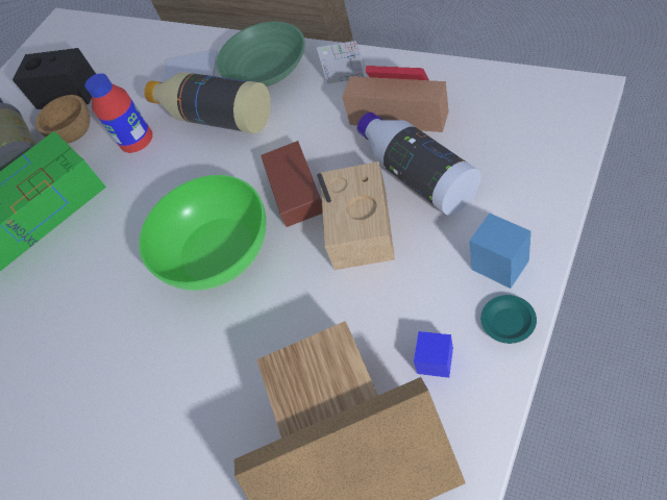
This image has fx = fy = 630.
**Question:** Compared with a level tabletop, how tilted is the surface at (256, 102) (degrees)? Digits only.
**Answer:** 90

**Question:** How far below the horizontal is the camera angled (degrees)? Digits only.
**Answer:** 55

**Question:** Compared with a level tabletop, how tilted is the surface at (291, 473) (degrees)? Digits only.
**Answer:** 57

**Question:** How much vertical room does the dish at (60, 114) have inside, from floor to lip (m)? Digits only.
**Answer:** 0.03

